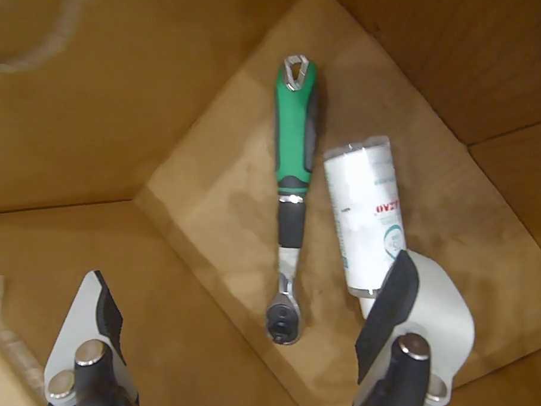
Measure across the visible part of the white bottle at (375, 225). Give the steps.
True size ≈ 4.0 cm
Opposite edges: (337, 232), (402, 221)
Apparent size = √((402 − 337)² + (232 − 221)²) = 66 px
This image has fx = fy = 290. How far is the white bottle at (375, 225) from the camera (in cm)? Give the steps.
Depth = focal length × true size / apparent size = 290 × 4.0 / 66 = 17.6 cm
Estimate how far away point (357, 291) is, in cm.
18.5
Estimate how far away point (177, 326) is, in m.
0.211
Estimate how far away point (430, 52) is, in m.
0.133
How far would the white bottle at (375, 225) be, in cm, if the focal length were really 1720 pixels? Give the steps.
Depth = focal length × true size / apparent size = 1720 × 4.0 / 66 = 104.2 cm
